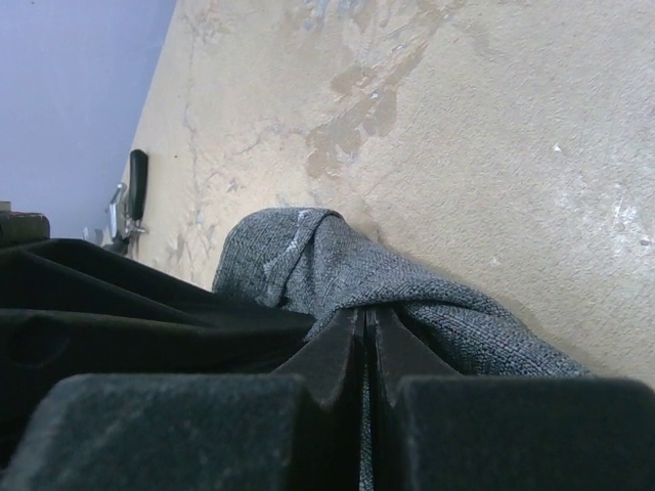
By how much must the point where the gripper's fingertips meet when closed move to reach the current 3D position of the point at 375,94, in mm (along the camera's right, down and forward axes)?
(6, -77, 26)

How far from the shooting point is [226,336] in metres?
0.113

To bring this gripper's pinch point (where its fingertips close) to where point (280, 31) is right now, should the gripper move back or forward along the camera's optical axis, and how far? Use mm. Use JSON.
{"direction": "forward", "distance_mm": 91}

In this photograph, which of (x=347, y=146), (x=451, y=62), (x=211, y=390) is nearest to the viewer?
(x=211, y=390)

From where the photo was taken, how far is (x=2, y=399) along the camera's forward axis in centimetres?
7.5

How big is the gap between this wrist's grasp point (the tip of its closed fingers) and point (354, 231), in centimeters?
2.6

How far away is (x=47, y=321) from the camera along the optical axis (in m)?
0.081

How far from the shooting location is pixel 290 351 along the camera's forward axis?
13.1 centimetres

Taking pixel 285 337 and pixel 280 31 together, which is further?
pixel 280 31

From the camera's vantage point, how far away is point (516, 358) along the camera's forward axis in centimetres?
10.6

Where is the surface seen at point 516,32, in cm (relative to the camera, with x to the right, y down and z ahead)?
(5.6, -6.4, 12.8)

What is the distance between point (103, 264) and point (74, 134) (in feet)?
1.313

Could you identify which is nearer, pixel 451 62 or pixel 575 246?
pixel 575 246

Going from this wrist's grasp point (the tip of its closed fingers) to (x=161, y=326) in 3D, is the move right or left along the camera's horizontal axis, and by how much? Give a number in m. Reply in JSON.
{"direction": "left", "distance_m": 0.049}

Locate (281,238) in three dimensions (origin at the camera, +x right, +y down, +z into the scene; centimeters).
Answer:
(-1.5, -0.2, 15.6)

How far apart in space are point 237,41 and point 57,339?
0.800ft

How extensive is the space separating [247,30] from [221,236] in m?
0.124

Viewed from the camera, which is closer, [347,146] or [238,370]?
[238,370]

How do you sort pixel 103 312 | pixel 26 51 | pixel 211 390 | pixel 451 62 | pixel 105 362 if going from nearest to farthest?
pixel 211 390, pixel 105 362, pixel 103 312, pixel 451 62, pixel 26 51

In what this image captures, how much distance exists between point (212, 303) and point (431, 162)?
0.085 meters

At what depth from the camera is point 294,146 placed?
0.713ft

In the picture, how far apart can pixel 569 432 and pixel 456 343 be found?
88 millimetres

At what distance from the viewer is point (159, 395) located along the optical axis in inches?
1.36

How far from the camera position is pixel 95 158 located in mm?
493

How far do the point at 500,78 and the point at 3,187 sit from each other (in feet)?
1.691

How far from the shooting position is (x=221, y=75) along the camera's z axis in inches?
11.60

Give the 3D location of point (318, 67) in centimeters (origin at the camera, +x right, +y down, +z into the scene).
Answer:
(-0.4, -8.3, 20.8)
